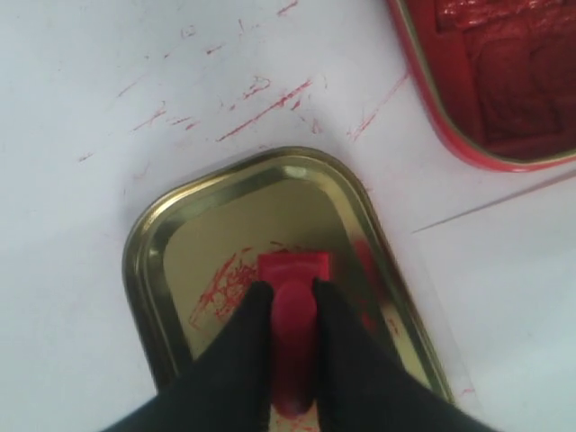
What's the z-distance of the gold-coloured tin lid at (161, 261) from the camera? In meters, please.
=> 0.156m
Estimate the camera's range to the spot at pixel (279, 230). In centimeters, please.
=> 15.3cm
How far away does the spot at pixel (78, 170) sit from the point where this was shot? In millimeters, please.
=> 170mm
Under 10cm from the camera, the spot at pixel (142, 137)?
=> No
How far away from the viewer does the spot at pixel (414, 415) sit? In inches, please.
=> 2.5in
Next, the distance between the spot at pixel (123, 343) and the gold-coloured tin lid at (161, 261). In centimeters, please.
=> 3.4cm
